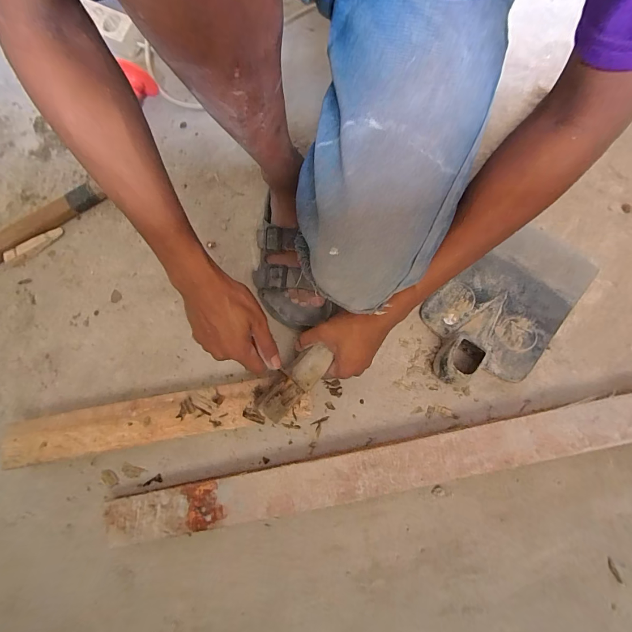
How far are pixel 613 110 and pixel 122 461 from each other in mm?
638

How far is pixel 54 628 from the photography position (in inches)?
15.22

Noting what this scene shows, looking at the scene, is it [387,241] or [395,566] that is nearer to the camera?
[387,241]

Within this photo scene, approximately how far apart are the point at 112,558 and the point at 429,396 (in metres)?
0.47

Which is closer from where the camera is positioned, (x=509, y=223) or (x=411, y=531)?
(x=509, y=223)

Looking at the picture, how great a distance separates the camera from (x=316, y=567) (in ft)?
1.32

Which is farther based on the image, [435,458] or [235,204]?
[235,204]

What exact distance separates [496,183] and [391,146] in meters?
0.11

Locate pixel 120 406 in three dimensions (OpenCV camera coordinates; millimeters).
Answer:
(-261, 121, 425)

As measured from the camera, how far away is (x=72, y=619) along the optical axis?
388mm

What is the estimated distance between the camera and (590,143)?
0.25 meters

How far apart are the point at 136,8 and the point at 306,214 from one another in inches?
6.97

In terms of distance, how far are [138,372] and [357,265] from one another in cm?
38.0

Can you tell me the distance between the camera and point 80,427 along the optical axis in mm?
418

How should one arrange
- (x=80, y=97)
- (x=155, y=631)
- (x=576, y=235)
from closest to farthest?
(x=80, y=97) < (x=155, y=631) < (x=576, y=235)

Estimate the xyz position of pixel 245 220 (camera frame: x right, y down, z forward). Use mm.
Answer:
(-121, -163, 545)

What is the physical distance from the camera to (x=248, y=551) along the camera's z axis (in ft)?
1.34

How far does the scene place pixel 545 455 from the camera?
0.39 m

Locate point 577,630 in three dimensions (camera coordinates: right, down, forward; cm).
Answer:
(30.8, 37.1, 37.6)

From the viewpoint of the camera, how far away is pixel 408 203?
27.8 cm

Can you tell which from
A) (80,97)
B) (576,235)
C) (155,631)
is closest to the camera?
(80,97)

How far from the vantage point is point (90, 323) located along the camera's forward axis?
50.4 centimetres

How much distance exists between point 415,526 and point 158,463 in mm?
357
